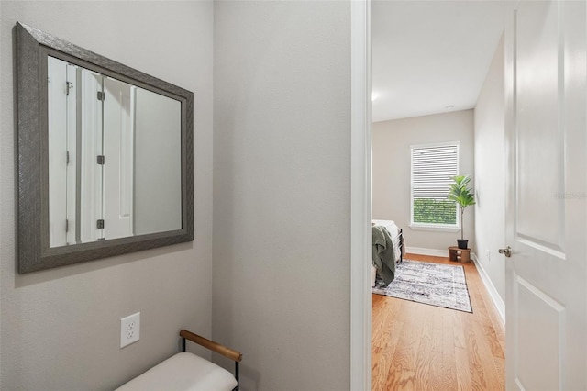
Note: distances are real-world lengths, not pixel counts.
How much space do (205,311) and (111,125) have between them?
1.02 metres

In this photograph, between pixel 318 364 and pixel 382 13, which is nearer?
pixel 318 364

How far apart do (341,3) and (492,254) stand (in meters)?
3.43

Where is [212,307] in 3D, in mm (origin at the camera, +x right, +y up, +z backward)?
(-450, -617, -1495)

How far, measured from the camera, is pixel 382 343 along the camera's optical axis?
7.16 feet

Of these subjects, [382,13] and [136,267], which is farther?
[382,13]

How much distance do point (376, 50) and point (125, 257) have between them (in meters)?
3.00

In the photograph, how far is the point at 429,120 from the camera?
525cm

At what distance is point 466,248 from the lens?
4719 millimetres

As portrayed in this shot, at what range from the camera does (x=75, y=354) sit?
955 mm

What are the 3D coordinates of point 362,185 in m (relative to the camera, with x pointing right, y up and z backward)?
(0.28, 0.04, -1.08)

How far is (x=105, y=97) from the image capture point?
40.4 inches

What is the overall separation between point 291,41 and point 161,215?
1.00 m

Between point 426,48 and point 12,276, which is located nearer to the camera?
point 12,276

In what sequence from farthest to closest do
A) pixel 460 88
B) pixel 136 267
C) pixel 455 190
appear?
pixel 455 190, pixel 460 88, pixel 136 267

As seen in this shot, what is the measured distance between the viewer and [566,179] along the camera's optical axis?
983 millimetres

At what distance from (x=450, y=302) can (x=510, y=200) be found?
1971 millimetres

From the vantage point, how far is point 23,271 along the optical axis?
82 centimetres

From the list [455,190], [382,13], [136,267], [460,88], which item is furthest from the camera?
[455,190]

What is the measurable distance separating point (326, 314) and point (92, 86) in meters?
1.28

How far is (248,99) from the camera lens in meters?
1.37

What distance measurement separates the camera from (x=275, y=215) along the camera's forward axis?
1.29 meters

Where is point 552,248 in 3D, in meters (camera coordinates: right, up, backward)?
(1.03, -0.21, -1.07)
